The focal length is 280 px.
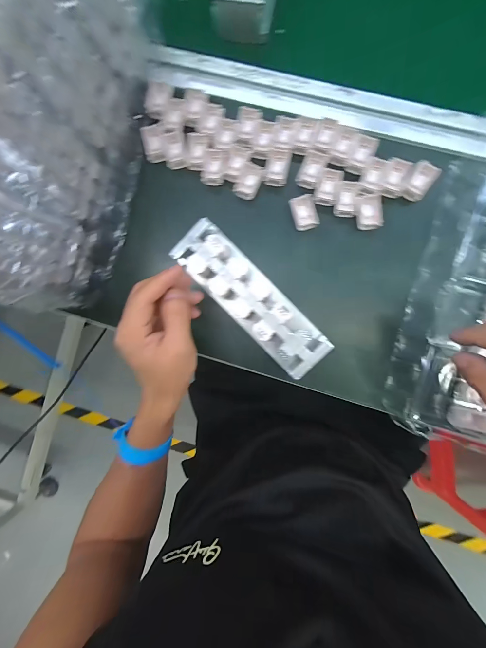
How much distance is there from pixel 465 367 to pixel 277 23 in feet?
3.825

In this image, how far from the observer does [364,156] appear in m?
0.305

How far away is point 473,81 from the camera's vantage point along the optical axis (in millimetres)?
734

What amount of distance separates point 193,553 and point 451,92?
117.4cm

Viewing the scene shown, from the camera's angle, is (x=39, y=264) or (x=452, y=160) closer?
(x=39, y=264)

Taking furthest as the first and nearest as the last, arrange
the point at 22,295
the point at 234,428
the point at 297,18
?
1. the point at 297,18
2. the point at 234,428
3. the point at 22,295

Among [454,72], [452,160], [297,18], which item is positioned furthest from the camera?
[297,18]

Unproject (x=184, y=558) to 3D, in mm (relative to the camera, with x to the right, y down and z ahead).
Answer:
(-48, 192, 224)

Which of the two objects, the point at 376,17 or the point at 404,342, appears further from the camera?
the point at 376,17

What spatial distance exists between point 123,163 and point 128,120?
0.045 meters

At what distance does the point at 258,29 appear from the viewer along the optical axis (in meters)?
0.311

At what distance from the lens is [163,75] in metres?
0.324

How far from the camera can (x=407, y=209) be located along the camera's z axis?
0.313m

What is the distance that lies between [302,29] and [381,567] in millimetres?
1277

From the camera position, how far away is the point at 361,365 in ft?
1.126

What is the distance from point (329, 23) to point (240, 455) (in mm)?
1203

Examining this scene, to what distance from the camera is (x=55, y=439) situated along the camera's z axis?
1100 mm

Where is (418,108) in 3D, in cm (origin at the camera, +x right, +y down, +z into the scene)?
(19.1, -23.5, 30.5)

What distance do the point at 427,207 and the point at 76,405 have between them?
127.9 centimetres

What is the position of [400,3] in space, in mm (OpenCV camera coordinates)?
(425, -867, 759)

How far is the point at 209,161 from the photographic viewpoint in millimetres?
319

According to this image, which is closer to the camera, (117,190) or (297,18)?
(117,190)

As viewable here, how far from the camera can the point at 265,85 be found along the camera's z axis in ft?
1.042
